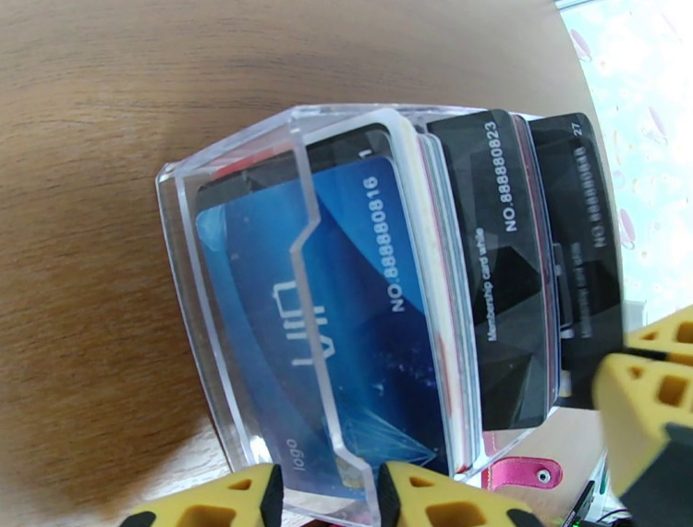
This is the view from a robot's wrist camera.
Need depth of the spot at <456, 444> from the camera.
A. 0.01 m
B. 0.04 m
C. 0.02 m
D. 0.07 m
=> D. 0.07 m
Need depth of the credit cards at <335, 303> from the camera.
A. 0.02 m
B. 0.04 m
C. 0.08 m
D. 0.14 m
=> C. 0.08 m
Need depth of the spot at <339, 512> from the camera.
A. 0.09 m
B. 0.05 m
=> A. 0.09 m
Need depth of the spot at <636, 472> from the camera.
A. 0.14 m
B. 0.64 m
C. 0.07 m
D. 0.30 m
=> C. 0.07 m
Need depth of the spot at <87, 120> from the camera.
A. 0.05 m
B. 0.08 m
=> B. 0.08 m
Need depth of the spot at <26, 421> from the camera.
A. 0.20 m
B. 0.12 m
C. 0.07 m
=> C. 0.07 m
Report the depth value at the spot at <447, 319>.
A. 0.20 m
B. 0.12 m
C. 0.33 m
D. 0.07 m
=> D. 0.07 m
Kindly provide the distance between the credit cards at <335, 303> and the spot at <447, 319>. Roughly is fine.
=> 0.02 m
